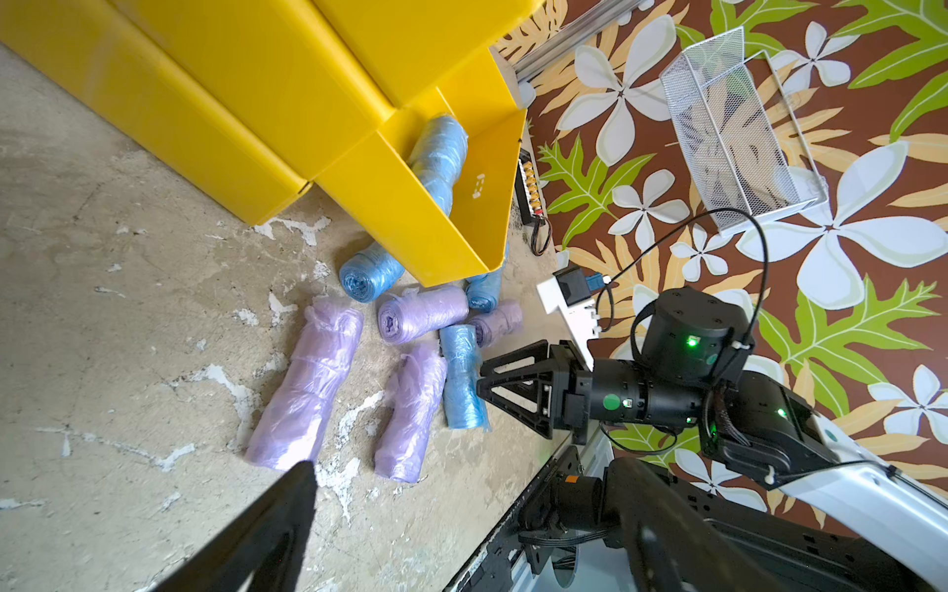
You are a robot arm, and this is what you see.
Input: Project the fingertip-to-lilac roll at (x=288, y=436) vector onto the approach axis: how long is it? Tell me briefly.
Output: 7.4 cm in the pointing direction.
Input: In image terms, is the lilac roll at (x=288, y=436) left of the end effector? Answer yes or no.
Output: yes
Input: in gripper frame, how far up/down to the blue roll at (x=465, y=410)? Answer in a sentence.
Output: Shift 16.1 cm down.
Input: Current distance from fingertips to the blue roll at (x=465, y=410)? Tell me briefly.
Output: Around 24.4 cm to the blue roll at (x=465, y=410).
